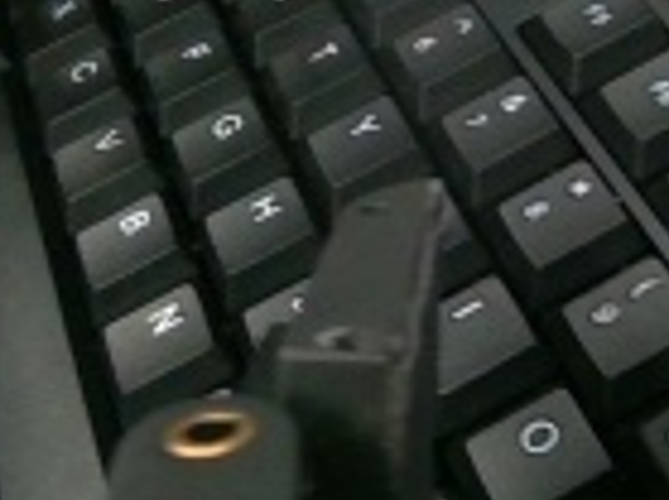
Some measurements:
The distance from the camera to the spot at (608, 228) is 13.7 centimeters.
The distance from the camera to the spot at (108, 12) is 20.4 centimeters.
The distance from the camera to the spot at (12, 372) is 16.2 centimeters.
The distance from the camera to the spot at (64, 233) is 17.8 centimeters.
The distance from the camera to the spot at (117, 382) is 15.3 centimeters.
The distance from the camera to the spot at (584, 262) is 13.7 centimeters.
